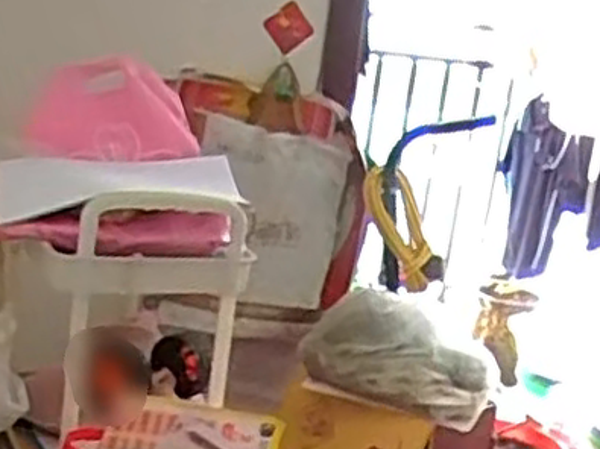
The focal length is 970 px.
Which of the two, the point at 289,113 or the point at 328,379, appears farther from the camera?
the point at 289,113

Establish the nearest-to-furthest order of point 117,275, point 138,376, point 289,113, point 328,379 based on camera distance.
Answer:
point 117,275
point 138,376
point 328,379
point 289,113

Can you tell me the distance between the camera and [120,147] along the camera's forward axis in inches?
53.06

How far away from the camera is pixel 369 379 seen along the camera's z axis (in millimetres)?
1529

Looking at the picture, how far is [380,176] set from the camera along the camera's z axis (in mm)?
1636

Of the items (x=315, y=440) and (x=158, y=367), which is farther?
(x=315, y=440)

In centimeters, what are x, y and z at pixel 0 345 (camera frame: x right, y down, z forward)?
(-33.8, 13.7, 111.0)

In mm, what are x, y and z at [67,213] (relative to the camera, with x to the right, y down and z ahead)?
(-262, -12, 1110)

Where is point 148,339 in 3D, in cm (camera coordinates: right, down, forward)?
(-23.0, 17.4, 147.8)

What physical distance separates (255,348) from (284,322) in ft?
0.222

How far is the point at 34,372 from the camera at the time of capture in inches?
56.87

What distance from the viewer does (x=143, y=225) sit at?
3.690 feet

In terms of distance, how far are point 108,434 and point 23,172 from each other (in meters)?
0.355

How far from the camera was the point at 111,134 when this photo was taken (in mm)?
1320

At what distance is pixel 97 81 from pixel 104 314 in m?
0.341

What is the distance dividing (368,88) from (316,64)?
115.4 cm

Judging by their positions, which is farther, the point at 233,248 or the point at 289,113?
the point at 289,113

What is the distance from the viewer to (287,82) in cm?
165.3

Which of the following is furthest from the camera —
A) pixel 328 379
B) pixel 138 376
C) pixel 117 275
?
pixel 328 379

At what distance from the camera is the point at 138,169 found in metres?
1.301

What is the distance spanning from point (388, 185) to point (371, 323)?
0.862ft

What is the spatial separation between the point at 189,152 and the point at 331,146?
362mm

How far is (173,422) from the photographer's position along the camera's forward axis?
3.816 ft
